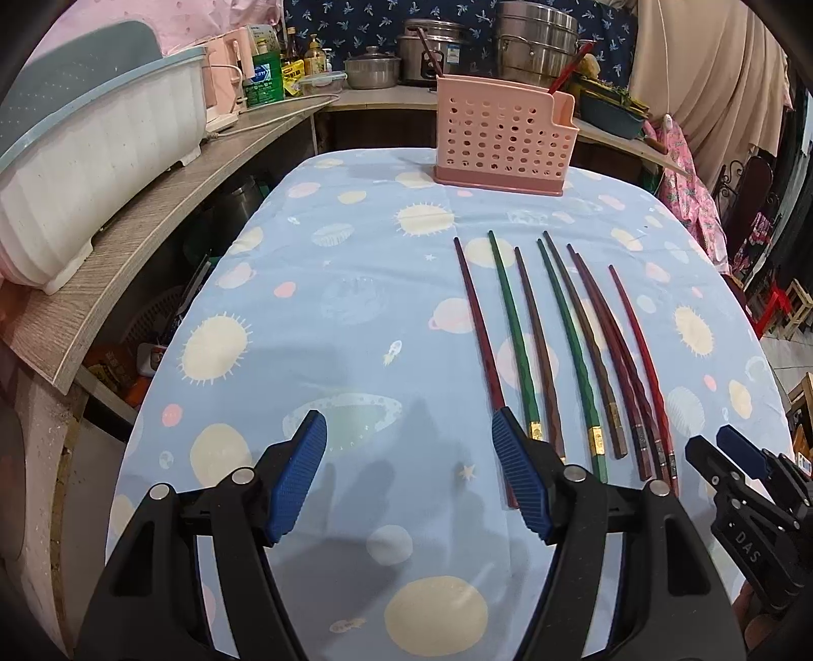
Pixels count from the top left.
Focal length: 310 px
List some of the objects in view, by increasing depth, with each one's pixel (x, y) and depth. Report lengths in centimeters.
- brown chopstick: [618, 442], 16.3 cm
- red chopstick: [662, 417], 17.0 cm
- brown chopstick: [555, 438], 17.1 cm
- green chopstick: [592, 419], 17.5 cm
- green chopstick: [532, 415], 18.1 cm
- brown chopstick: [496, 397], 19.1 cm
- brown chopstick: [610, 330], 22.2 cm
- pink plastic basket: [492, 134], 31.8 cm
- silver cooking pot: [374, 69], 72.2 cm

